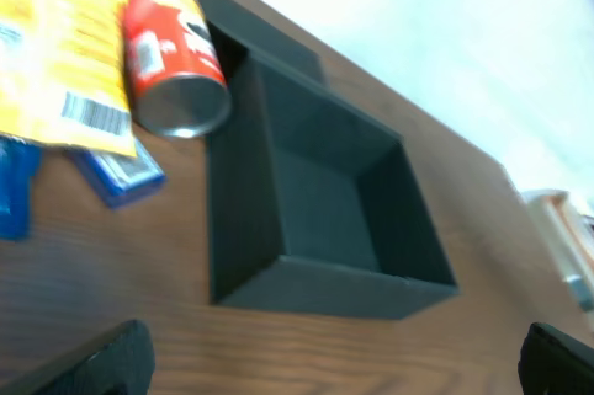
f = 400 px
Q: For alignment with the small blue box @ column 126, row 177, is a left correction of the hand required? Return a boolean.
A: True
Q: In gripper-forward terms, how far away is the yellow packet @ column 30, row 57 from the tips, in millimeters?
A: 148 mm.
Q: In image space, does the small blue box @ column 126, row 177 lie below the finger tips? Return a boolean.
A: False.
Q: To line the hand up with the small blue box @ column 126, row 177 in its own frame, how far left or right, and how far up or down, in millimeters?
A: The gripper should go 129 mm to the left and 24 mm down.
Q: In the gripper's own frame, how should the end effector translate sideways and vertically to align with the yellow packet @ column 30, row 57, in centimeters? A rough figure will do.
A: The sideways and vertical offset from the gripper's axis to the yellow packet @ column 30, row 57 is 16 cm to the left and 5 cm up.
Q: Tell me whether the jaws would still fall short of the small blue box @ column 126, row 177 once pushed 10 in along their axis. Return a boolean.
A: False
